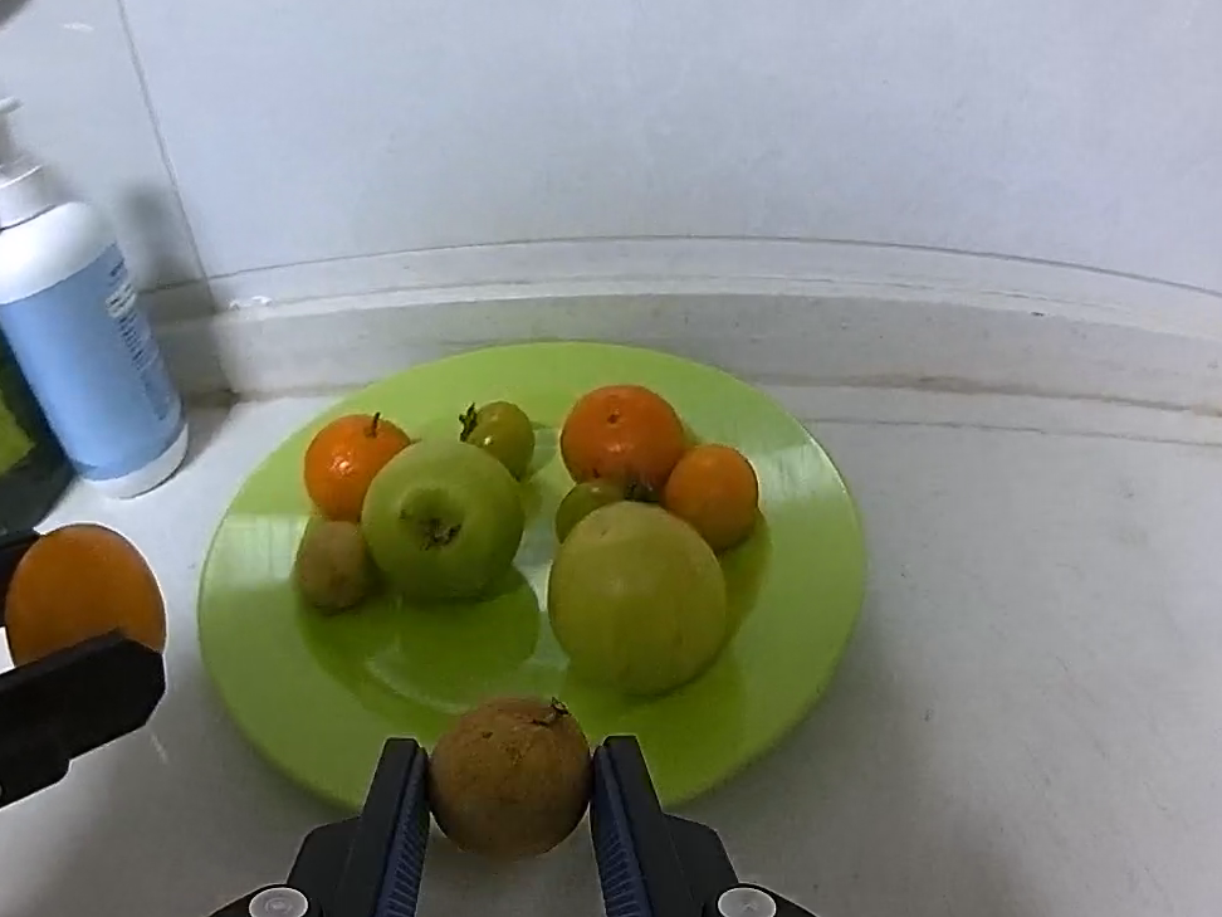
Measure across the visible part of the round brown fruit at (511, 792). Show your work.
Actual size: about 2.5 cm
Edges: (507, 697), (514, 859)
Size in pixels = sqrt((514 - 507)^2 + (859 - 697)^2) = 162 px
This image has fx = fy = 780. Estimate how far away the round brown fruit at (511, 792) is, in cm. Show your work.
Depth = focal length * actual size / size in pixels = 780 * 2.5 / 162 = 12.0 cm
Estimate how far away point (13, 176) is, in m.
0.233
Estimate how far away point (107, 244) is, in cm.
26.8
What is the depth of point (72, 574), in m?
0.122
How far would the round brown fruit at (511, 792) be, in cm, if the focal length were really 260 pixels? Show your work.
Depth = focal length * actual size / size in pixels = 260 * 2.5 / 162 = 4.0 cm
